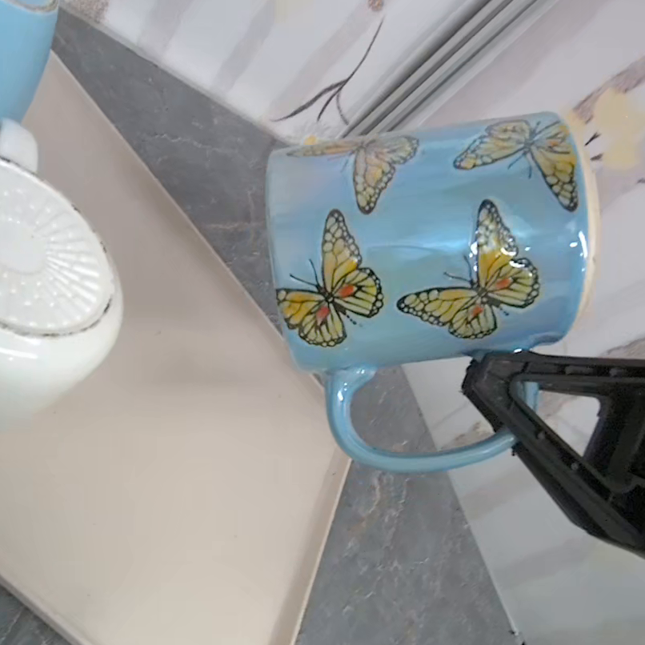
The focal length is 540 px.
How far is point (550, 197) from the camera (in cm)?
17.8
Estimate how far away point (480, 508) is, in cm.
69.6
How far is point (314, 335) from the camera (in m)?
0.196
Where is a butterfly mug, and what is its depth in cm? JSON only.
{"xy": [427, 254], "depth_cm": 18.3}
